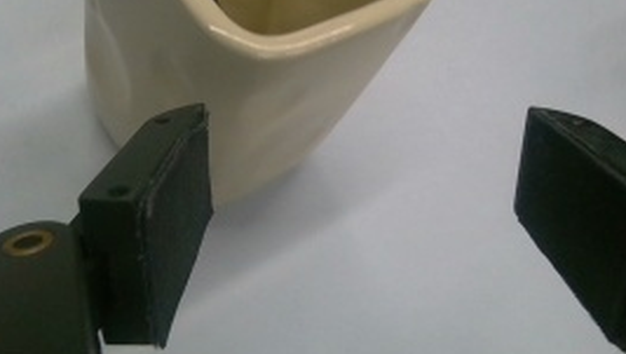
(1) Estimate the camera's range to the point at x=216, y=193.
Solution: 17.9 cm
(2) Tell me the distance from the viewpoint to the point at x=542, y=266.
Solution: 25.9 cm
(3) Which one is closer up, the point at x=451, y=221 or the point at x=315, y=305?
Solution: the point at x=315, y=305
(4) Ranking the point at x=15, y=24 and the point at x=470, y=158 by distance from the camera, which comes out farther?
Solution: the point at x=470, y=158
